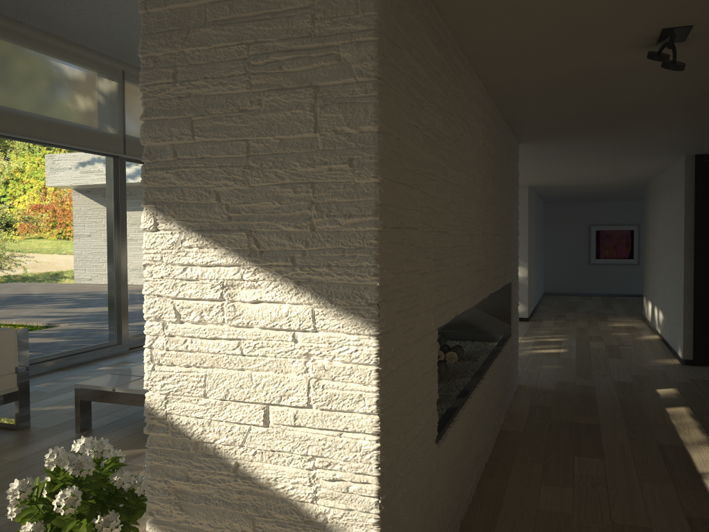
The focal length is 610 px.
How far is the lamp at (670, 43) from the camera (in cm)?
234.8
